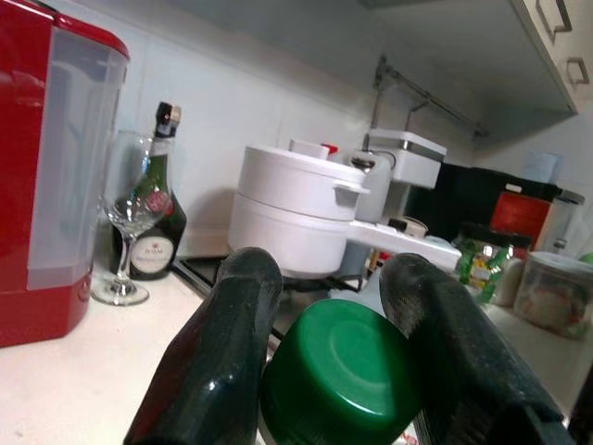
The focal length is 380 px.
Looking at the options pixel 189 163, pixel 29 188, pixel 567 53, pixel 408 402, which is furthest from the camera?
pixel 567 53

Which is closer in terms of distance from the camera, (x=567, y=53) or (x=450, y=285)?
(x=450, y=285)

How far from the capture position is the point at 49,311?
0.343 metres

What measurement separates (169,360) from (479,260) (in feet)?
2.645

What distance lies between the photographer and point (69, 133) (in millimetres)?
316

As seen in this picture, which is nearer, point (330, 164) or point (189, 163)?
point (330, 164)

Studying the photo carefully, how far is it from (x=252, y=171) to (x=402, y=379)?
0.480 metres

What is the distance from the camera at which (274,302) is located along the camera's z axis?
3.63 inches

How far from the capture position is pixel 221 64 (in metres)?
0.626

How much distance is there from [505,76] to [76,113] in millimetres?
1027

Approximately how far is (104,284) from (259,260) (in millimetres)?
446

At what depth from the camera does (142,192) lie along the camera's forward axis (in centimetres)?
49.2

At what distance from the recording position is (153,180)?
0.505 m

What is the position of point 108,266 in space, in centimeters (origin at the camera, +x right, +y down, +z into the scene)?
(-24.6, 5.6, 49.6)

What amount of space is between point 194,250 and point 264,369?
602 millimetres

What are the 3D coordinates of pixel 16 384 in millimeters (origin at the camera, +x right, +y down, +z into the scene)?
(-215, 123, 292)

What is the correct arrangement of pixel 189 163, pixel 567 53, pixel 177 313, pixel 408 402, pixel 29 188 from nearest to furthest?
pixel 408 402, pixel 29 188, pixel 177 313, pixel 189 163, pixel 567 53

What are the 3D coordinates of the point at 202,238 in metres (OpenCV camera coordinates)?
(-0.168, 0.027, 0.680)

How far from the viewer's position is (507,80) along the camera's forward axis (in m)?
0.995

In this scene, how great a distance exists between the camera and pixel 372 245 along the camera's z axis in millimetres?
570

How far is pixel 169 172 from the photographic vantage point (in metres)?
0.525

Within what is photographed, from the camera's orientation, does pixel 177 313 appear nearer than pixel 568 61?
Yes

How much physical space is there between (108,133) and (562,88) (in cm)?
108.5
